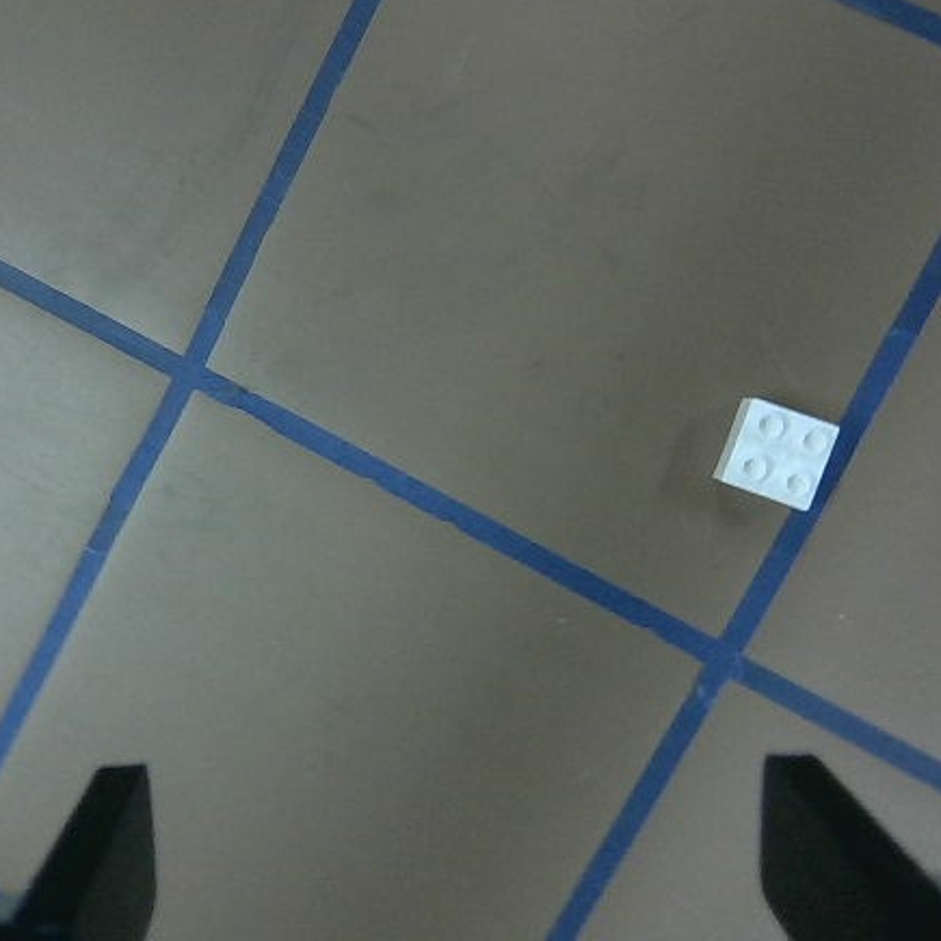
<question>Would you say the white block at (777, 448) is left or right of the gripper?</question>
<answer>I'd say right.</answer>
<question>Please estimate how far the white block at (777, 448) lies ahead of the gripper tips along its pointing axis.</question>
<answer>The white block at (777, 448) is 20.2 centimeters ahead.</answer>
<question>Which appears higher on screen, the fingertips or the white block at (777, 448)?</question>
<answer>The white block at (777, 448) is higher in the photo.</answer>
